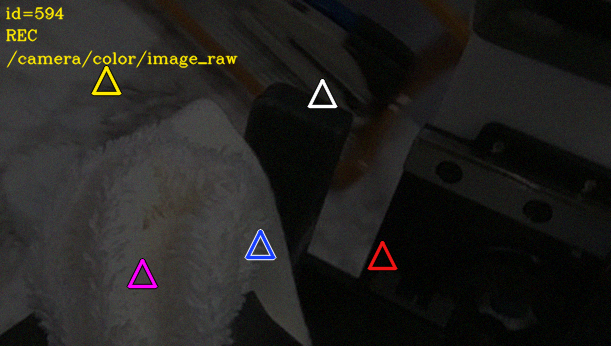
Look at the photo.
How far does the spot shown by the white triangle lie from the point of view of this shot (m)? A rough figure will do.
0.64 m.
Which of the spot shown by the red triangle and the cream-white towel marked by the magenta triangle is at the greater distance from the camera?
The spot shown by the red triangle.
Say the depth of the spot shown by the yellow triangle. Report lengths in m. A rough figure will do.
0.50 m.
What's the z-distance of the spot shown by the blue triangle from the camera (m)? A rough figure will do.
0.11 m.
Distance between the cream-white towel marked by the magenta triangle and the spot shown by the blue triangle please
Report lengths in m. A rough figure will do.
0.02 m.
